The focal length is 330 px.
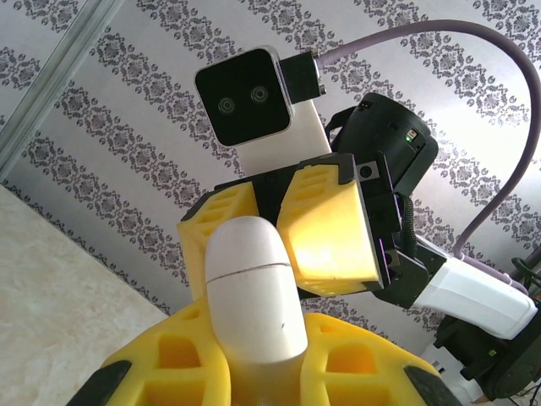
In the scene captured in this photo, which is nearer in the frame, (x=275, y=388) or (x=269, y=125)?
(x=275, y=388)

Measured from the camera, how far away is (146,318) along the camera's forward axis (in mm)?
622

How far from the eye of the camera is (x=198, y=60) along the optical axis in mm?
666

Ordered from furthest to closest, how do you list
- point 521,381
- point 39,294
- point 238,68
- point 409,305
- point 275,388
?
point 39,294 → point 521,381 → point 409,305 → point 238,68 → point 275,388

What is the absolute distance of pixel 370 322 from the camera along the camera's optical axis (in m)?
0.736

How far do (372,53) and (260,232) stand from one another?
0.677m

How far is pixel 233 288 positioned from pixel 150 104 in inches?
27.31

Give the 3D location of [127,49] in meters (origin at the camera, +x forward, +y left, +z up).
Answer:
(0.669, 0.279, 0.317)

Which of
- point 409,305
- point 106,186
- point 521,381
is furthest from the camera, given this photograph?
point 106,186

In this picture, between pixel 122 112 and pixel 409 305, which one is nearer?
pixel 409 305

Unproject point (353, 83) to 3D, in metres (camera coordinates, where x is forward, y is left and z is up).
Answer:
(0.656, -0.176, 0.243)

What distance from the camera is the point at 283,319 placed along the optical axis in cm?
6.9

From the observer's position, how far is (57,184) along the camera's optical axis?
0.720 m

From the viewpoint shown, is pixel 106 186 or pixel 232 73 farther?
pixel 106 186

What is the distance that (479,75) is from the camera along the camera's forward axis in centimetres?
64.2

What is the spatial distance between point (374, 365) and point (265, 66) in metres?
0.141

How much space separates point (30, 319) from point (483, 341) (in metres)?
0.591

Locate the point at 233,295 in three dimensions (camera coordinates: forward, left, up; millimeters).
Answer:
(71, 7, -19)

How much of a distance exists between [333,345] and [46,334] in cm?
52.0

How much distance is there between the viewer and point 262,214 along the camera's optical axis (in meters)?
0.176

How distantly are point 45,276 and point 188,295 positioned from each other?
0.292 metres

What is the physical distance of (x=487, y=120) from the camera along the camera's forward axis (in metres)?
0.656

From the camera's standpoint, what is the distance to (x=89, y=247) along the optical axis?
736mm
